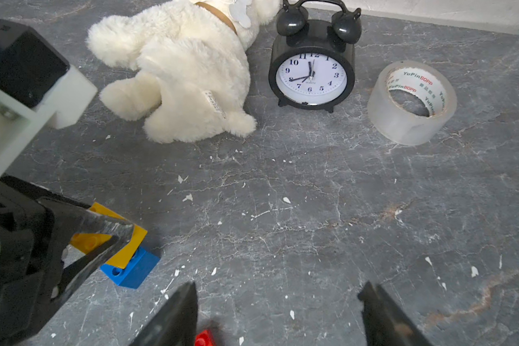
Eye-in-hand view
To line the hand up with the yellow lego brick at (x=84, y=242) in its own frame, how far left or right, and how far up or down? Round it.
In the end effector's frame, pointing the fingers straight at the yellow lego brick at (x=84, y=242) calls for a shift of 14 cm left and 6 cm down.
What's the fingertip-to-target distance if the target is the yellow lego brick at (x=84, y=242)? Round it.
Measured from the fingertips, the yellow lego brick at (x=84, y=242) is 17 cm away.
